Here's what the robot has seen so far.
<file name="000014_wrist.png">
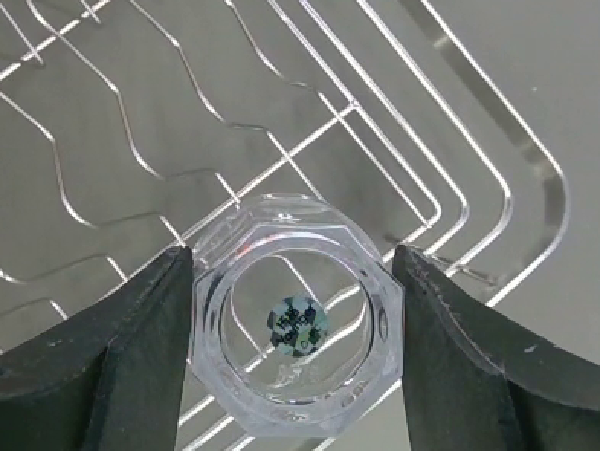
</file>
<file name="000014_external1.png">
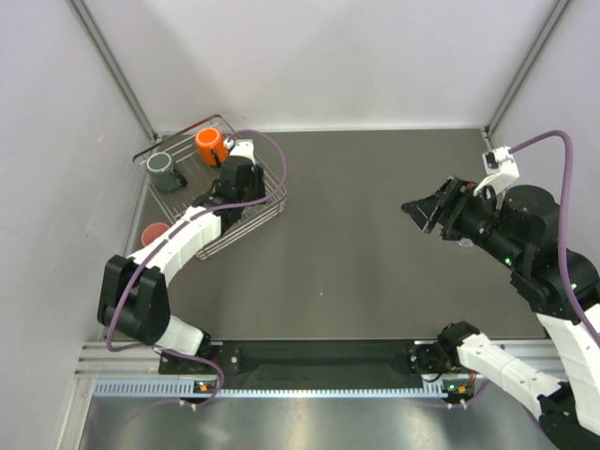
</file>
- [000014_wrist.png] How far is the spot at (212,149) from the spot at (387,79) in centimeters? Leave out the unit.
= 9.2
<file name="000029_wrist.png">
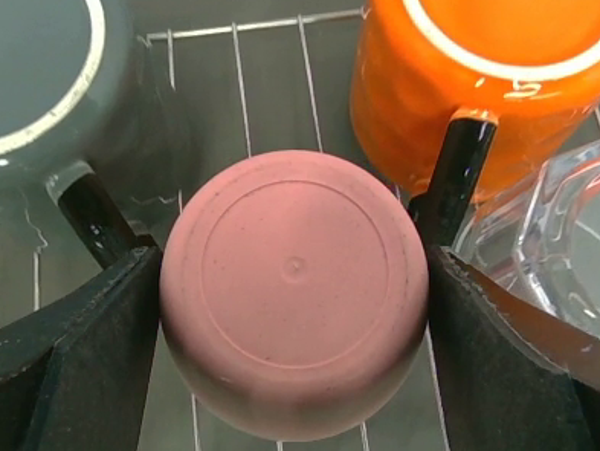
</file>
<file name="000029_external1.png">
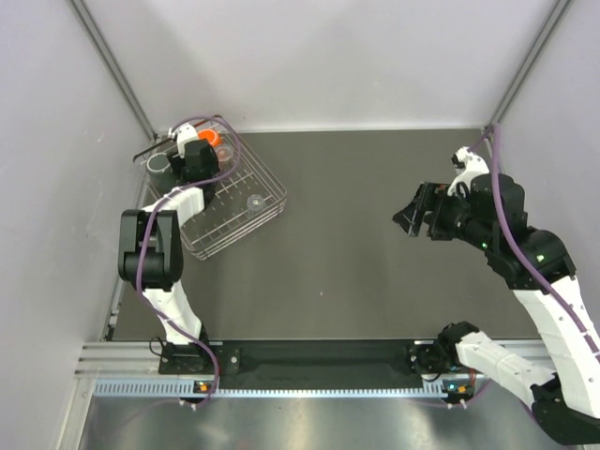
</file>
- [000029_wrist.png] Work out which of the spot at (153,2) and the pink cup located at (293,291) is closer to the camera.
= pink cup located at (293,291)
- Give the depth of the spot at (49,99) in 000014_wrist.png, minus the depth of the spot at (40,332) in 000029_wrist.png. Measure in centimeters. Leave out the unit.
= 18.0
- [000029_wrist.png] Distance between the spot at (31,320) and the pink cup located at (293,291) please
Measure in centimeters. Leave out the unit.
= 5.0
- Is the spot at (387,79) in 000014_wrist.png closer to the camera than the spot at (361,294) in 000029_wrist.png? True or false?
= false
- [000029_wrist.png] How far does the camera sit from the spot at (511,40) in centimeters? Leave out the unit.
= 16.9
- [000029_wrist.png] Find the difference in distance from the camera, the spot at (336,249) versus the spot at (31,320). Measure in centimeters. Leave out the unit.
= 2.7
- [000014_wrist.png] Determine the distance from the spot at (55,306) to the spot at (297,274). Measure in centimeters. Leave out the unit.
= 11.5
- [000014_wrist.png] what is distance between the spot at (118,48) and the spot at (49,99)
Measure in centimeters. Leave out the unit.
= 4.0
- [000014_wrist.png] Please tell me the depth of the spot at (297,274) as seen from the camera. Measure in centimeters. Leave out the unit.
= 24.0
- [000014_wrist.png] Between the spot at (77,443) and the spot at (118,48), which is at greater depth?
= spot at (118,48)
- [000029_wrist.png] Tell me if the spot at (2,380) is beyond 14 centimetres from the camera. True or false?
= false
